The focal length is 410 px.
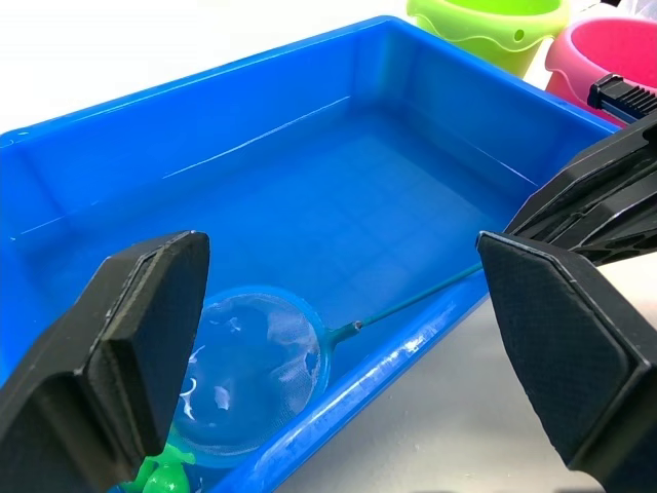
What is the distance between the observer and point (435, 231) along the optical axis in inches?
9.91

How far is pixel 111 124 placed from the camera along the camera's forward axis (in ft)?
0.713

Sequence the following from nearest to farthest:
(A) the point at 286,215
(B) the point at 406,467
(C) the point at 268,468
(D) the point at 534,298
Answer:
(D) the point at 534,298
(C) the point at 268,468
(B) the point at 406,467
(A) the point at 286,215

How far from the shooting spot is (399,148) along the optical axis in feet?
0.994

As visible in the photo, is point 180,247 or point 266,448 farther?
point 266,448

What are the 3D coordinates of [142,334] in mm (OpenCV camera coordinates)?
(-28, 14, 60)

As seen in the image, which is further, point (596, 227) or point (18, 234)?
point (18, 234)

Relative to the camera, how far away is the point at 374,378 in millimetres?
129

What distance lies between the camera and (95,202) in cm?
23.6

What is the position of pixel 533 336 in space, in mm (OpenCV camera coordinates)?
(40, 18, 77)

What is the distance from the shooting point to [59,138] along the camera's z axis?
20.5 centimetres

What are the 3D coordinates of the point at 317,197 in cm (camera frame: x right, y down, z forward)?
(-0.7, -3.1, 26.6)

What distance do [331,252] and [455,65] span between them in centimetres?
15.6

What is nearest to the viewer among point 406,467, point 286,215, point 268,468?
point 268,468

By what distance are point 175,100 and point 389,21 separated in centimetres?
16.7

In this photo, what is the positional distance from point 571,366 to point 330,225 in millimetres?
192

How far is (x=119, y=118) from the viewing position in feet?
0.716

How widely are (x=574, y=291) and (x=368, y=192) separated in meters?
0.210

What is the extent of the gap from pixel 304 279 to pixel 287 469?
0.121 m

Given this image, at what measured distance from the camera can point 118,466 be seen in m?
0.062

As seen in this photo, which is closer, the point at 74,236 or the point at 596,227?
the point at 596,227

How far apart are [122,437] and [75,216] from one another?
0.211m

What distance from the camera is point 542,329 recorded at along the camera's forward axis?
0.243 feet
